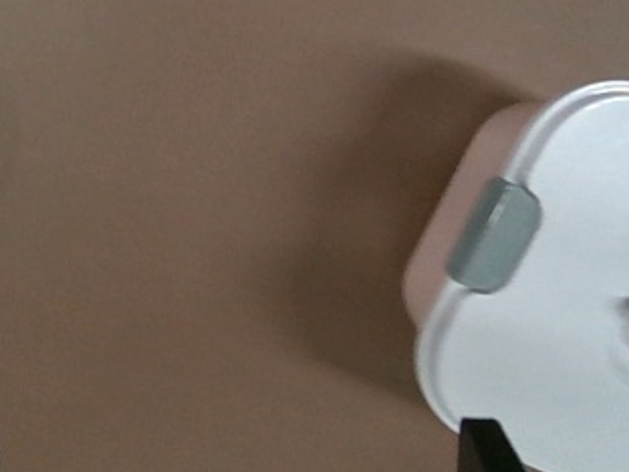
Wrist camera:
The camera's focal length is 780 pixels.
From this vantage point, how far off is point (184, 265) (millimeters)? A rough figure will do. 594
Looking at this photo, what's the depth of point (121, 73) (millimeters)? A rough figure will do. 551
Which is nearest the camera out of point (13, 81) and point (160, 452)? point (13, 81)
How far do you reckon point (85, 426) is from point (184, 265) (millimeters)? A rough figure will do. 151
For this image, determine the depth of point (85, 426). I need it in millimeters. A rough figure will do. 615
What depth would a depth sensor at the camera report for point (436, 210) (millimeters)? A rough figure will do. 592
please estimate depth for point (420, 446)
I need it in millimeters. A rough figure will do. 661
